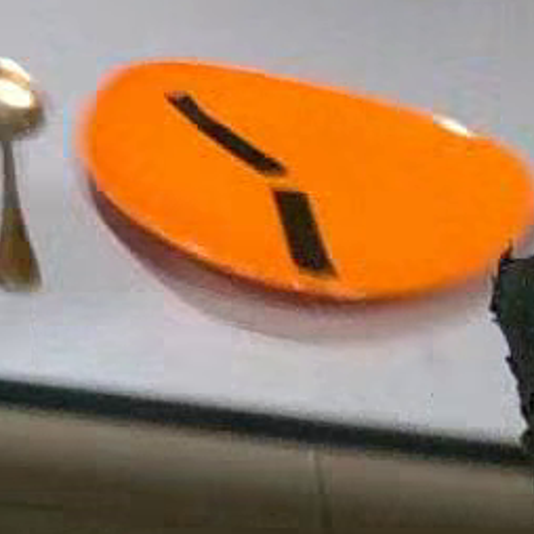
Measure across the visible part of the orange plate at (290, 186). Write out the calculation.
True size ≈ 20.6 cm
Endpoints: (75, 139), (524, 238)
Size in pixels = √((524 - 75)² + (238 - 139)²) = 460 px
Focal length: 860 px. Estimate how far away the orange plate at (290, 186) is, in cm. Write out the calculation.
Depth = focal length · true size / size in pixels = 860 · 20.6 / 460 = 38.5 cm
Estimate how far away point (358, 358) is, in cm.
30.5
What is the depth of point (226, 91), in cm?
45.6
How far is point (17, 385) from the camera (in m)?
0.285
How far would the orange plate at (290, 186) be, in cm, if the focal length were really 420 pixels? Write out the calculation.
Depth = focal length · true size / size in pixels = 420 · 20.6 / 460 = 18.8 cm
